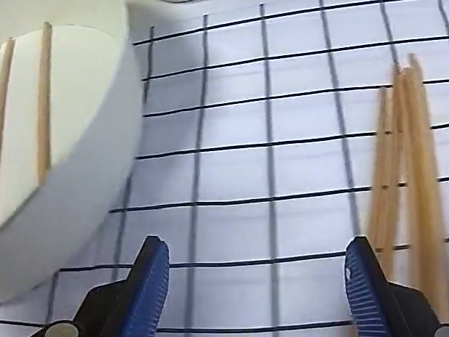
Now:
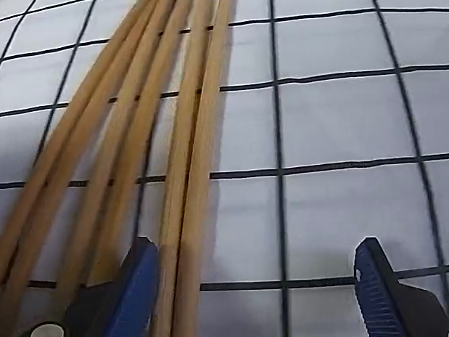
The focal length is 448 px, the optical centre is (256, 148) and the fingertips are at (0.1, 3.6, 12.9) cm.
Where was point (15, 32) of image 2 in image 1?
[269, 117]
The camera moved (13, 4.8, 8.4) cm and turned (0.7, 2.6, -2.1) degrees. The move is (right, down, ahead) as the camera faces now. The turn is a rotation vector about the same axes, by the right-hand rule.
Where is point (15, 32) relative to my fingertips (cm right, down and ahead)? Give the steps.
In image 1: (269, 117)
Lens distortion: too large to triangulate
Estimated depth: about 21.7 cm
Right of the camera: about -13.4 cm
Down from the camera: about -6.4 cm
Offset = (right, down, depth) - fingertips = (-13.4, -6.4, 21.7) - (0.1, 3.6, 12.9) = (-13.5, -10.0, 8.8) cm
Between the fingers? no
